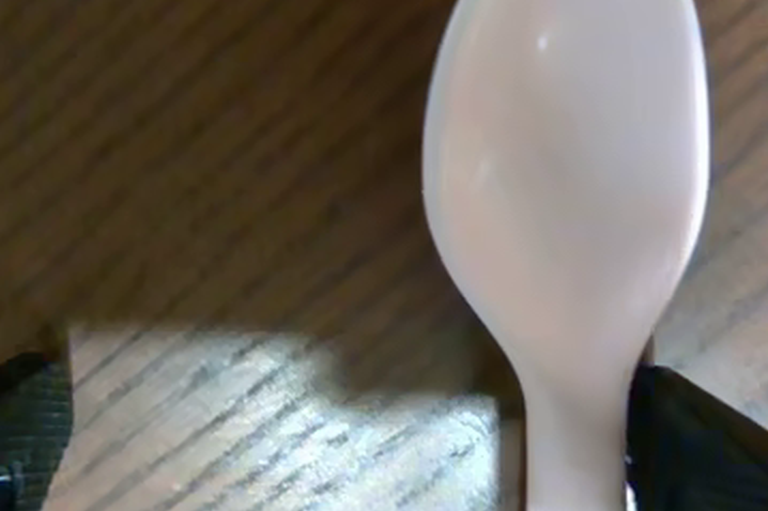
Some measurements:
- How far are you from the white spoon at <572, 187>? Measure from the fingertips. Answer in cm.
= 4.4
